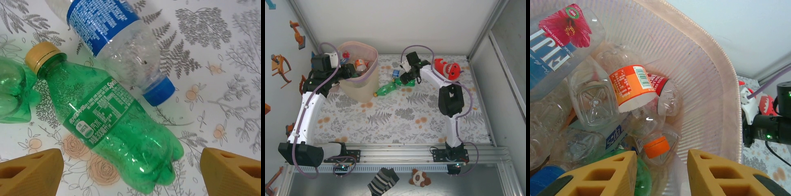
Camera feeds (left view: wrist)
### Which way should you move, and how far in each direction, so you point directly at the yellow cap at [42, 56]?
left: 7.3 cm, then up: 4.4 cm

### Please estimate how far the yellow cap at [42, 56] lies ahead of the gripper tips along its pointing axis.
~6.4 cm

